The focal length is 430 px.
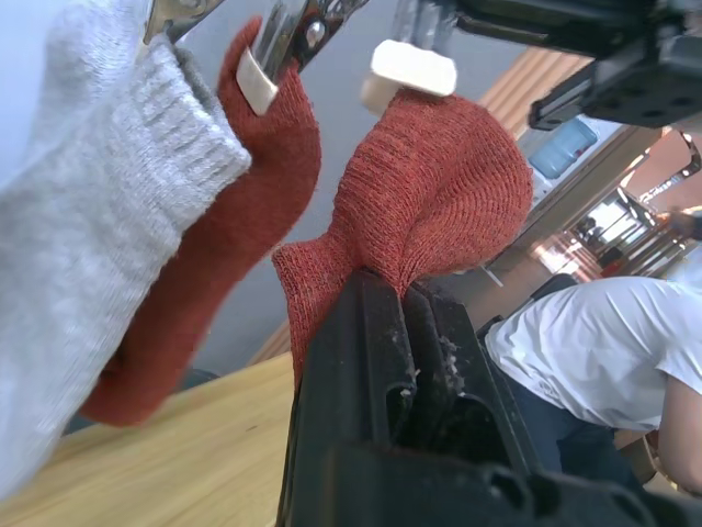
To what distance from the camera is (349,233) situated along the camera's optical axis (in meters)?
0.097

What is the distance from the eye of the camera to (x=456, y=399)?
0.201 feet

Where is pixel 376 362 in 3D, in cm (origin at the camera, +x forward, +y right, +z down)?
(6.2, 0.4, 1.4)

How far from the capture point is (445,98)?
0.104 metres

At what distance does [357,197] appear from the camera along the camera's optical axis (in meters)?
0.096

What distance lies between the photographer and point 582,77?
0.154m

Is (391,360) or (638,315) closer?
(391,360)

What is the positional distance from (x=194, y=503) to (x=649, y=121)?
0.947 ft

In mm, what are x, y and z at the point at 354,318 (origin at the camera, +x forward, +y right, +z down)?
(71, 0, 9)

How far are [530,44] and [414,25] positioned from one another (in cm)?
5.8

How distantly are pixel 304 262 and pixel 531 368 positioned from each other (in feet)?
3.064

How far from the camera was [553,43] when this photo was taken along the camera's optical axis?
145mm

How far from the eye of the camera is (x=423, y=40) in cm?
11.2

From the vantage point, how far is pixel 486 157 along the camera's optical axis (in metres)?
0.102

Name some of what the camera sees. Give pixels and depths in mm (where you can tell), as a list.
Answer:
- grey sock [100, 220]
- white shirt [592, 351]: 882 mm

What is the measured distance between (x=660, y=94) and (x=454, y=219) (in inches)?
3.51

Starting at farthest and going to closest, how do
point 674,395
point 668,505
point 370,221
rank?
point 674,395, point 370,221, point 668,505

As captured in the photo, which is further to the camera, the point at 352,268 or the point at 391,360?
the point at 352,268
